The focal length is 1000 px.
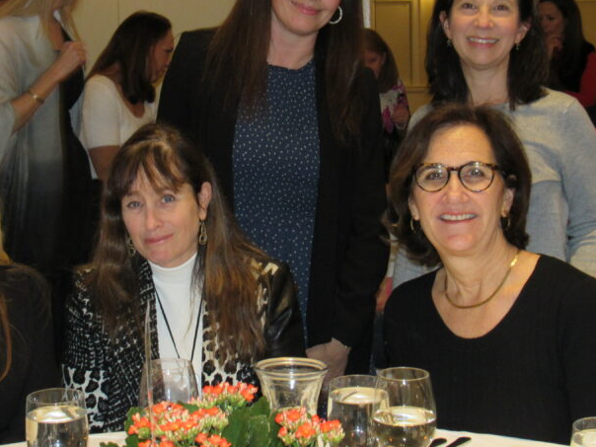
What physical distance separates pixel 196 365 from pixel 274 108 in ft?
2.35

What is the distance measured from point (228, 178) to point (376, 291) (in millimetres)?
490

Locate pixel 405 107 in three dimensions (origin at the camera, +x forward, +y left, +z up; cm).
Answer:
(618, -66, 72)

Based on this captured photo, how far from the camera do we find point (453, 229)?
205 cm

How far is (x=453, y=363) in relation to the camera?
207 cm

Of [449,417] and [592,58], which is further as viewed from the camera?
[592,58]

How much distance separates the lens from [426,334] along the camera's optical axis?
6.98 feet

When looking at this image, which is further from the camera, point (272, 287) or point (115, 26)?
point (115, 26)

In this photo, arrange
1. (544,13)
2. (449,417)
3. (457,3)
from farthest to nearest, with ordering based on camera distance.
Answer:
(544,13) → (457,3) → (449,417)

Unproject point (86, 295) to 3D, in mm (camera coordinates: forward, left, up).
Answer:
(2257, 480, -164)

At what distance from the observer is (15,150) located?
3.06 meters

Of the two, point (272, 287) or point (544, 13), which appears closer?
point (272, 287)

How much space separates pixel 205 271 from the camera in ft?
7.44

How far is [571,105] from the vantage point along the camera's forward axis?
2.52 meters

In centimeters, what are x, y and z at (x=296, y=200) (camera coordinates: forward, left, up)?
(254, 0, 6)

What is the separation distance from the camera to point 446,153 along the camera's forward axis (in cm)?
208

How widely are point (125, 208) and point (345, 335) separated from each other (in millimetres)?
684

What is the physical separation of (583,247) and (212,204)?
3.01 ft

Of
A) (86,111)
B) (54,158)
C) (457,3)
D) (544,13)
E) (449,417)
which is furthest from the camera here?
(544,13)

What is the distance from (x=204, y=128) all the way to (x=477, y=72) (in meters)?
0.70

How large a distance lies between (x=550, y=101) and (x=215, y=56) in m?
0.84

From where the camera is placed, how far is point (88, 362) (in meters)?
2.20

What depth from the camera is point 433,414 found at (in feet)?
4.78
